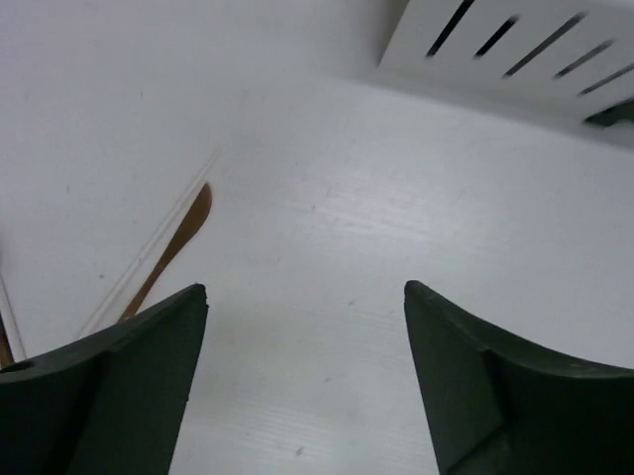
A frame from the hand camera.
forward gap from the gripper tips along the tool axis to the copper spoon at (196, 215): 132 mm
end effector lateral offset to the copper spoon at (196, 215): left: 90 mm
